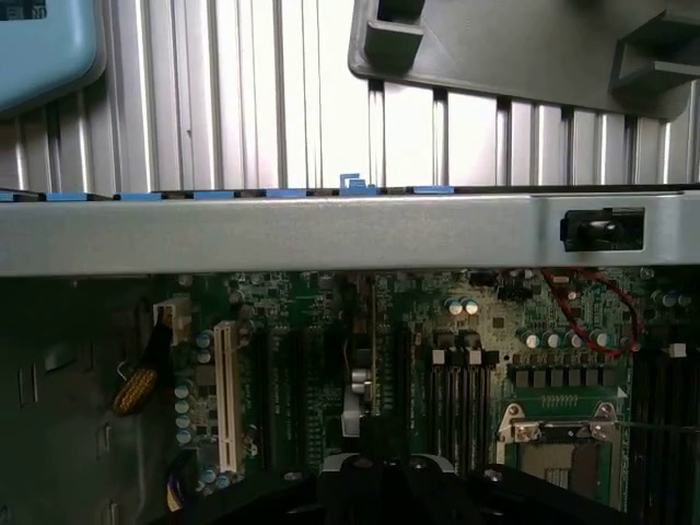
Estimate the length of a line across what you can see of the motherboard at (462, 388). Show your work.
Real size ≈ 27.3 cm
Edges: (175, 388), (632, 388)
Size in the image = 632 − 175 = 457 px
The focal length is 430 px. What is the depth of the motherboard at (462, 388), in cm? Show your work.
Distance = focal length × real size / size in the image = 430 × 27.3 / 457 = 25.7 cm
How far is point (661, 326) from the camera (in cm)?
25.3
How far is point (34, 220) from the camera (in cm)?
9.6
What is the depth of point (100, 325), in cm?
19.6
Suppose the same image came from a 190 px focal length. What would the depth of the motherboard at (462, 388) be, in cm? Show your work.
Distance = focal length × real size / size in the image = 190 × 27.3 / 457 = 11.4 cm
